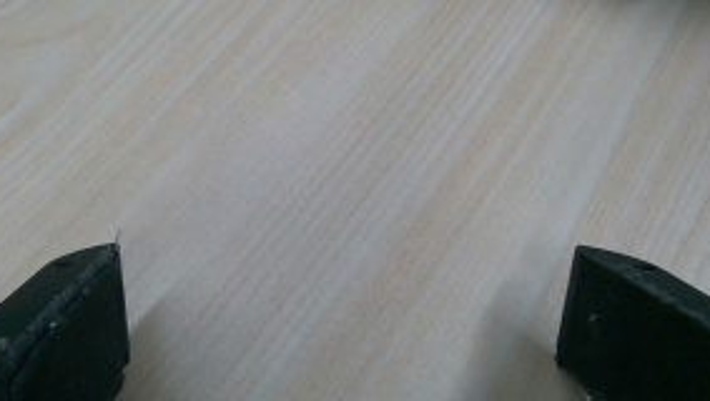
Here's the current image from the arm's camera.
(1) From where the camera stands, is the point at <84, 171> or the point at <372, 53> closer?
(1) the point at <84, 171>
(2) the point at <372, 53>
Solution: 1
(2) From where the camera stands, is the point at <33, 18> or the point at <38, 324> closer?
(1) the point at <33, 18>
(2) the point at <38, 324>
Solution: 2
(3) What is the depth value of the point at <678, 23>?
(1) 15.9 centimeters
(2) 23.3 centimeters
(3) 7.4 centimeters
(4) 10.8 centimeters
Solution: 1
